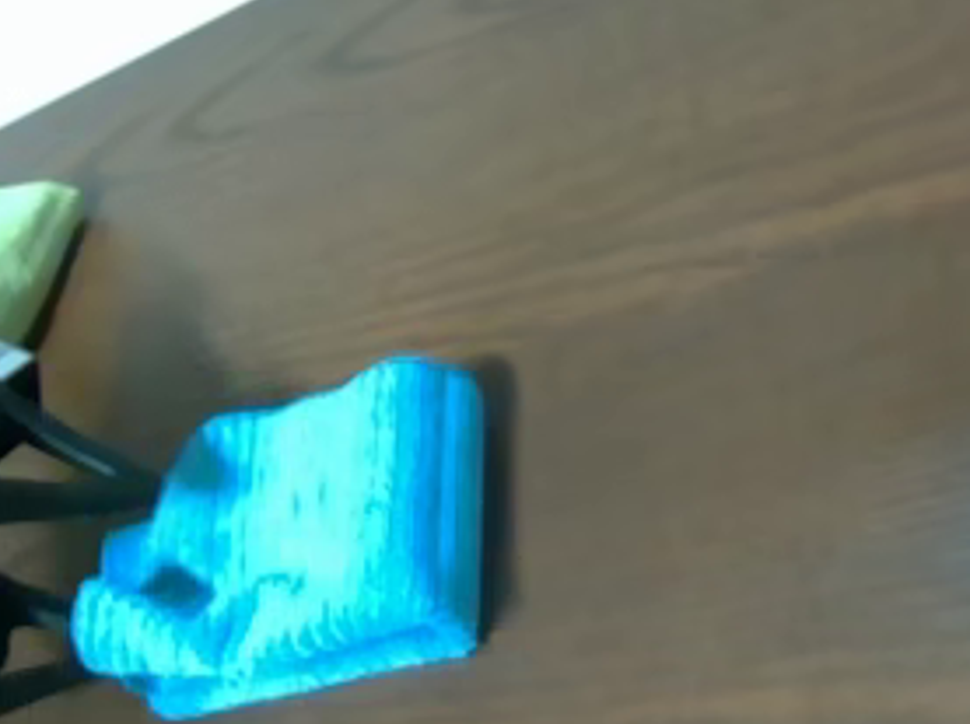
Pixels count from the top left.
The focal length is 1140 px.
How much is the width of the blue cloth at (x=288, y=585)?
about 14.2 centimetres

